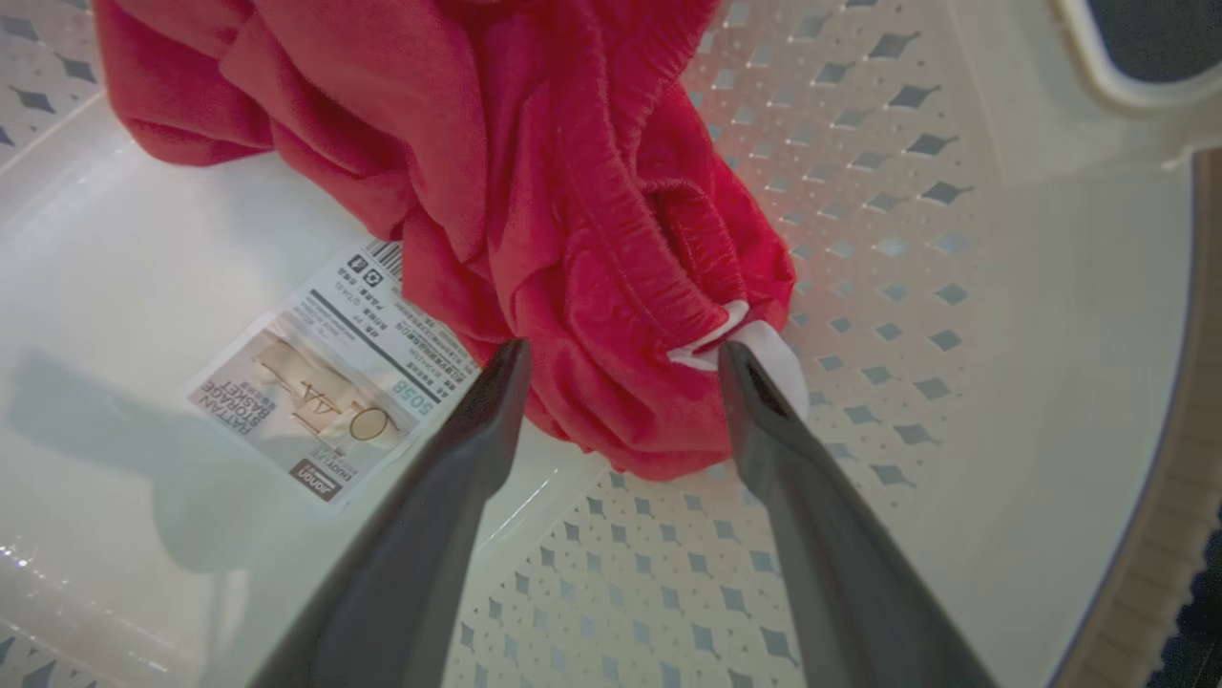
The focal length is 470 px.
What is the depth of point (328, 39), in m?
0.091
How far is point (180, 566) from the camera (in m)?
0.145
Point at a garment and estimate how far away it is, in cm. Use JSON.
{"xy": [490, 120], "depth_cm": 11.3}
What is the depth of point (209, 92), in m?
0.110
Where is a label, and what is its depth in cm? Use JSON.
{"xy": [328, 388], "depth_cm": 15.8}
